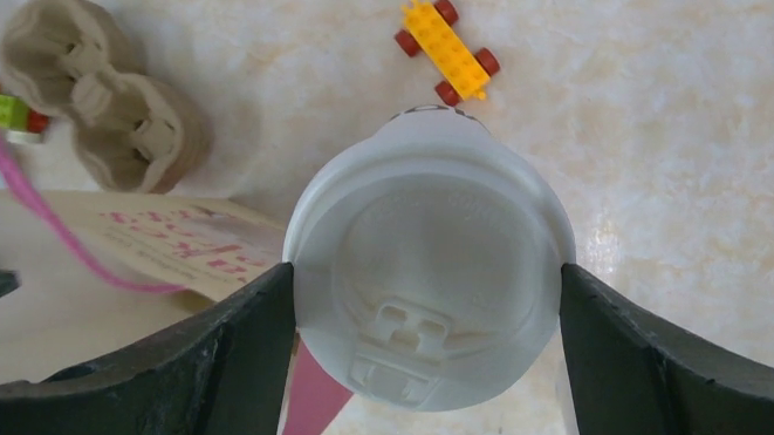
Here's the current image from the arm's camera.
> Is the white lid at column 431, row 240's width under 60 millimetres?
No.
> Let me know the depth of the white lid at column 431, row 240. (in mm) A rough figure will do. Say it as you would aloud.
One hundred forty-one millimetres.
